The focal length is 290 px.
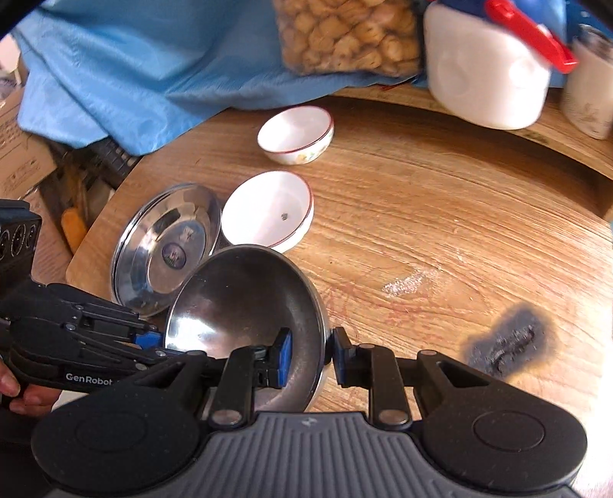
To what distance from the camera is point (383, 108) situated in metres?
0.314

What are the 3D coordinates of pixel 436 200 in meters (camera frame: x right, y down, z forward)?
(0.115, -0.065, 0.243)

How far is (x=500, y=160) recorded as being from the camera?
0.243 m

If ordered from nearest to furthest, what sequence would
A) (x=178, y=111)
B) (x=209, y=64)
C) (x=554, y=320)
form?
(x=554, y=320) → (x=209, y=64) → (x=178, y=111)

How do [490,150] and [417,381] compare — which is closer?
[417,381]

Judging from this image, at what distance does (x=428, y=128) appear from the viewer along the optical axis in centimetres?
28.3

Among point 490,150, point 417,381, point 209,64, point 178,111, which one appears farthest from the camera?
point 178,111

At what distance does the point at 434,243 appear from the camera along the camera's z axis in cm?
22.7

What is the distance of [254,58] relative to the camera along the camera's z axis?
31.7cm

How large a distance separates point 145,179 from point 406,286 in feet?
1.360

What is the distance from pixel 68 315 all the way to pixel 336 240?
0.736 ft

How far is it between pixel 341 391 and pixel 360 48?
298 millimetres

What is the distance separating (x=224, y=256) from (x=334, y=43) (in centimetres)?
22.6

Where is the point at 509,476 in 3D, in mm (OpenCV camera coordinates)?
(36, 37, 32)

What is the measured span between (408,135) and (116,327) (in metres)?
0.339

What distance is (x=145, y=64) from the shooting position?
305 millimetres

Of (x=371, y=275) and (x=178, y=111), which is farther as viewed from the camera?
(x=178, y=111)

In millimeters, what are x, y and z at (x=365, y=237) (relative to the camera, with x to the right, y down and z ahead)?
(46, -29, 246)

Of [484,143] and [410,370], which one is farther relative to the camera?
[484,143]

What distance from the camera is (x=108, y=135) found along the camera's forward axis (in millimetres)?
366

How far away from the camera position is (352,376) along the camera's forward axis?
9.8 centimetres

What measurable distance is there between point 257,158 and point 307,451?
0.336 meters

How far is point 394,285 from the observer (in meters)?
0.221
